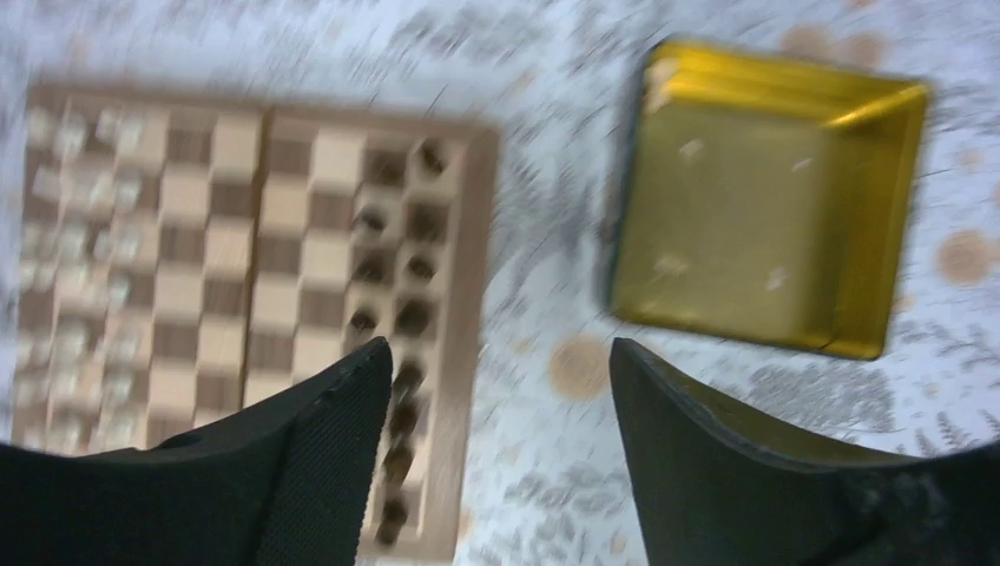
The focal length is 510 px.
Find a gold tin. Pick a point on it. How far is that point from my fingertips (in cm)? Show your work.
Where the fingertips would meet: pixel (502, 351), depth ≈ 14.9 cm
Gold tin: pixel (776, 140), depth ≈ 34.3 cm
Forward = object depth - fingertip depth = 34.3 - 14.9 = 19.4 cm
Right of the fingertips ≈ 18.5 cm
Down from the fingertips ≈ -11.9 cm
Total distance = sqrt(forward^2 + right^2 + down^2) = sqrt(19.4^2 + 18.5^2 + (-11.9)^2) = 29.3 cm
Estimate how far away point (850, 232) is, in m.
0.346
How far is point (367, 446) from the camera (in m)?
0.121
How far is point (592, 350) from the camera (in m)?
0.350
